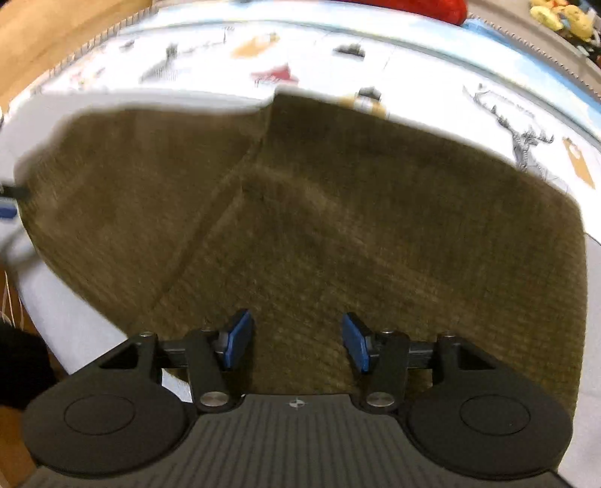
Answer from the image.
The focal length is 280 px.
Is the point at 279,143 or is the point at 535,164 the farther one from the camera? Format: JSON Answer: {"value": "point at 535,164"}
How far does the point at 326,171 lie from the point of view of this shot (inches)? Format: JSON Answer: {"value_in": 8}
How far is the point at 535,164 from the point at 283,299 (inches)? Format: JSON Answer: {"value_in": 15}
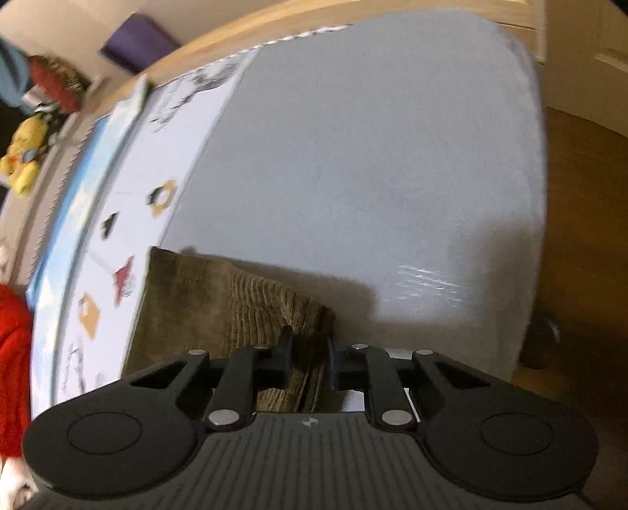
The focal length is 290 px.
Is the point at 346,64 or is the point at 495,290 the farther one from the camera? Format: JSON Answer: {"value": "point at 346,64"}
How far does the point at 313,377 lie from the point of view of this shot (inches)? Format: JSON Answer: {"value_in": 5}
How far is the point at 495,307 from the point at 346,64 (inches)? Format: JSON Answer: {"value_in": 10}
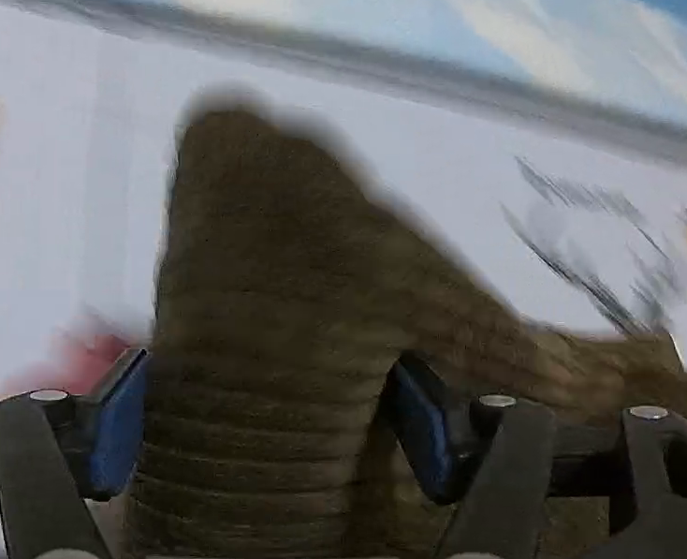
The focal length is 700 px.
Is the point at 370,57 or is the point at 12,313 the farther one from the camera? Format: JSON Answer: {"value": "point at 370,57"}
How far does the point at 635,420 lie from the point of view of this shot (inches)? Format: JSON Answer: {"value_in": 4}
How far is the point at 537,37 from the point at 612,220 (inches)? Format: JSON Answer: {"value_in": 9}
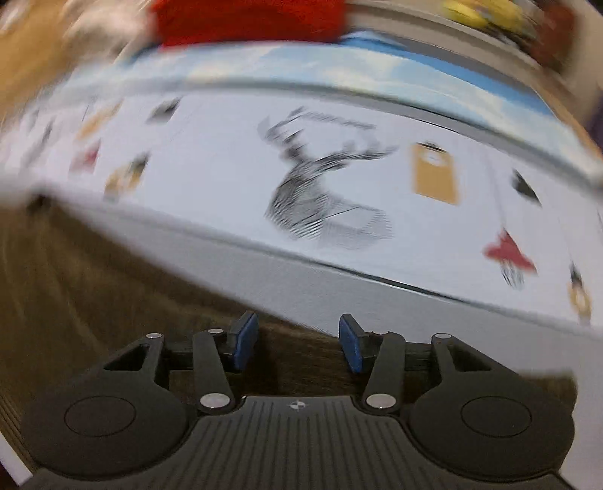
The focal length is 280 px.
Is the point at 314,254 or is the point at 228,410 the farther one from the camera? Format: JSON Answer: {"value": "point at 314,254"}
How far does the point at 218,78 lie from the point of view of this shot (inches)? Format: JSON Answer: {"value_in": 20}
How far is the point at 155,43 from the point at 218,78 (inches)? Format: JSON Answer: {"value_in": 19}
